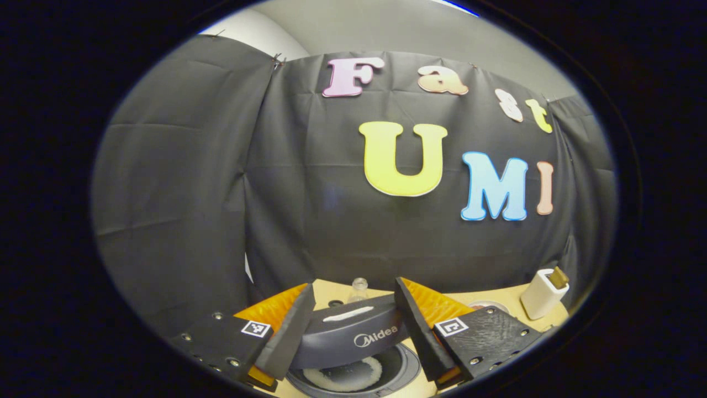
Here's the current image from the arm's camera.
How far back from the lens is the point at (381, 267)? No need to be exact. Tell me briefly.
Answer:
Looking through the camera, the point at (381, 267) is about 0.68 m away.
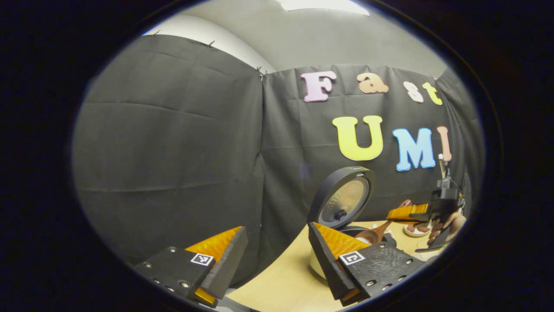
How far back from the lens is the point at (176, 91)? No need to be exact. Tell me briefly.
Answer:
Looking through the camera, the point at (176, 91) is about 0.49 m away.
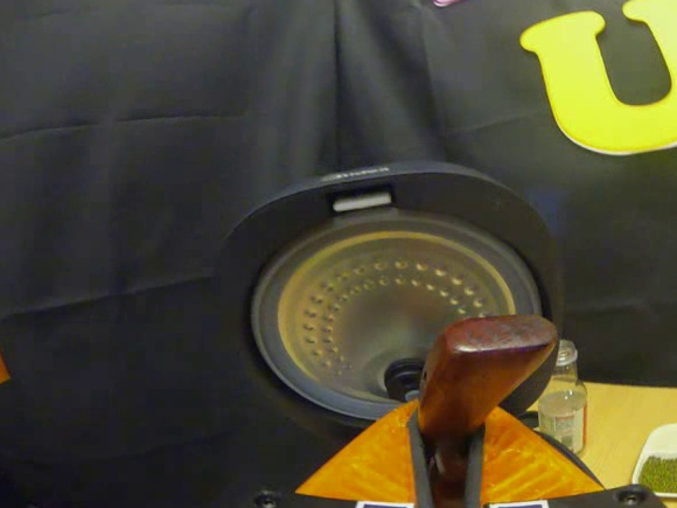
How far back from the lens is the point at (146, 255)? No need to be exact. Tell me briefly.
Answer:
Looking through the camera, the point at (146, 255) is about 0.73 m away.
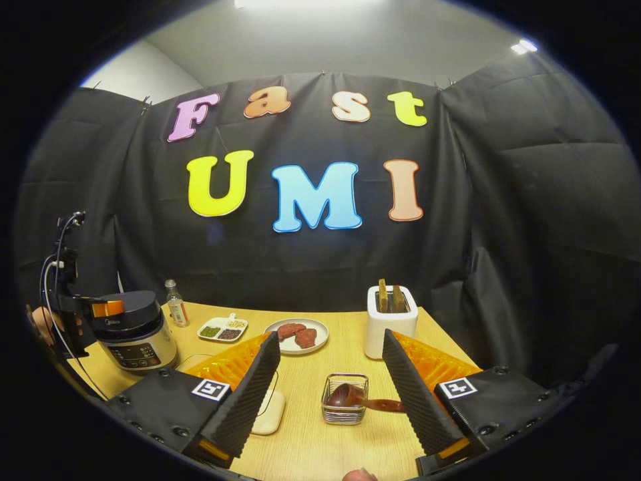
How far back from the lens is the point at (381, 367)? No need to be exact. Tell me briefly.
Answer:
Looking through the camera, the point at (381, 367) is about 0.42 m away.
